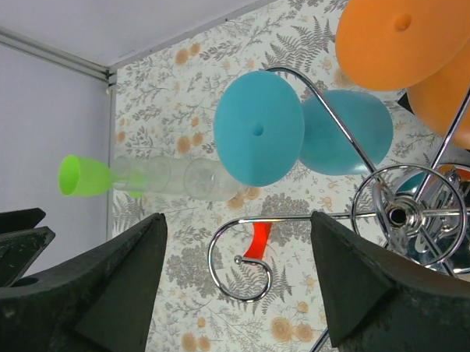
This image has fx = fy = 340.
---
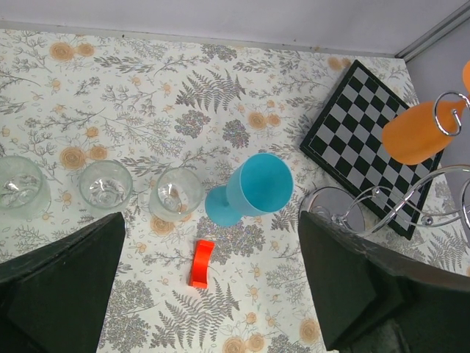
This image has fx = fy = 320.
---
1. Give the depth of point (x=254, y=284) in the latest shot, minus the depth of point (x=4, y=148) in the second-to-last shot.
-0.192 m
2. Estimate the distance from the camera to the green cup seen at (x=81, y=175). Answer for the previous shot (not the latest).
0.652 m
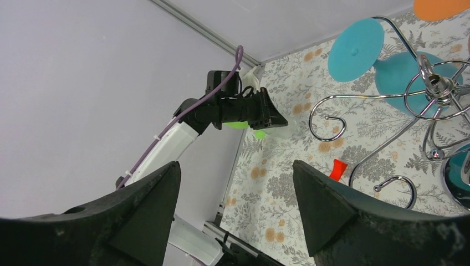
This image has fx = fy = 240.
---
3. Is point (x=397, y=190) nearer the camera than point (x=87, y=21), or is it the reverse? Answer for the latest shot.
point (x=397, y=190)
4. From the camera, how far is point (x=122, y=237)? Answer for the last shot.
0.076 m
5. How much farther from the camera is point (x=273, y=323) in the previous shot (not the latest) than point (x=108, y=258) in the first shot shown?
0.456 m
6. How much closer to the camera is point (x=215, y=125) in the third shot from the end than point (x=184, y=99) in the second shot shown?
0.364 m
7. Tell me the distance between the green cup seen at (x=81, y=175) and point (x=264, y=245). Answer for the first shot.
0.375 m
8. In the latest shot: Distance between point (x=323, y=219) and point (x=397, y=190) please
0.498 m
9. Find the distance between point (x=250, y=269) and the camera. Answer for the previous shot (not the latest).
0.561 m
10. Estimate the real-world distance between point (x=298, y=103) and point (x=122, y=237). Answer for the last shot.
0.777 m
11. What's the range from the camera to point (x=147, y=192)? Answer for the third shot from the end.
0.730 m
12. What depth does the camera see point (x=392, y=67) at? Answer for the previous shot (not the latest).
0.876 m
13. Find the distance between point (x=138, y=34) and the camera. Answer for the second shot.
0.614 m
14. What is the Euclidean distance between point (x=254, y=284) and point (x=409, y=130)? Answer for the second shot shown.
0.350 m
